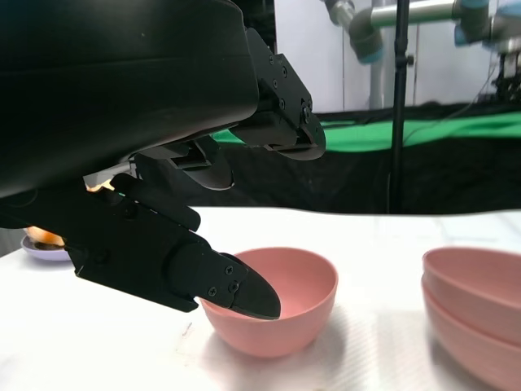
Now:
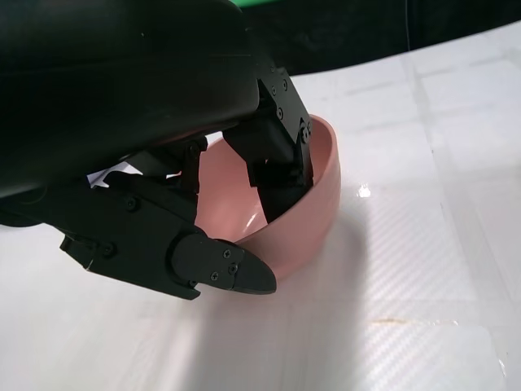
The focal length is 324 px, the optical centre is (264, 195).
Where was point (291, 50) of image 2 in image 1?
[295, 187]
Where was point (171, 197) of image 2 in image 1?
on the gripper
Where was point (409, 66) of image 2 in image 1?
[379, 226]
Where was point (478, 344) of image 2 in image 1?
out of view
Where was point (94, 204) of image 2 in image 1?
on the gripper
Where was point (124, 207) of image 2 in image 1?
on the gripper
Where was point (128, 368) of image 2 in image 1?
out of view
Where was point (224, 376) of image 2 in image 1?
out of view
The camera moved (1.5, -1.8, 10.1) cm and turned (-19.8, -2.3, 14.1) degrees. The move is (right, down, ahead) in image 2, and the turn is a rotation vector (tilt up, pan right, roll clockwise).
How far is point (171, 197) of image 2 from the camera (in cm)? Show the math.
In image 1: it moves with the camera, so can't triangulate
Depth by eye ≈ 10.8 cm
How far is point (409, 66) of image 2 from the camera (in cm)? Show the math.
In image 1: (379, 226)
Lens distortion: small
Corrected for the turn = (379, 226) rotated by (19.8, 2.3, -14.1) degrees = (389, 80)
Disparity in x = 389 − 409 = -20 px
Pixels from centre = 389 − 264 = 125 px
Depth = (focal length × move right − pixels from centre × move ahead) ÷ disparity = (324 × 1.5 − 125 × 10.1) ÷ (-20) = (486 − 1262.5) ÷ (-20) = -776.5 ÷ (-20) = 38.8 cm
